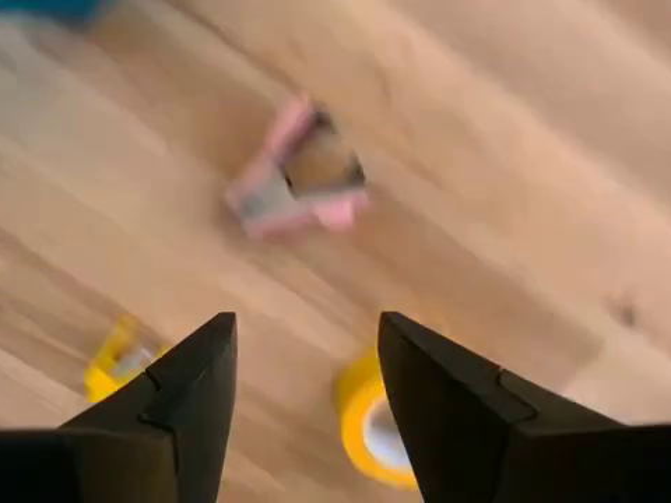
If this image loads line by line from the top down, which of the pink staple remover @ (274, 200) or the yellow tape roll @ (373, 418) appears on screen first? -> the pink staple remover
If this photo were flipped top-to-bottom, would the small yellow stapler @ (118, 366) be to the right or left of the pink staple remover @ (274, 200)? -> left
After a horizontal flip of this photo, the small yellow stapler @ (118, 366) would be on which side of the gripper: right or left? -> right
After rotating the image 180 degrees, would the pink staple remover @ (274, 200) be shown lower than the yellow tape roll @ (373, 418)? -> yes
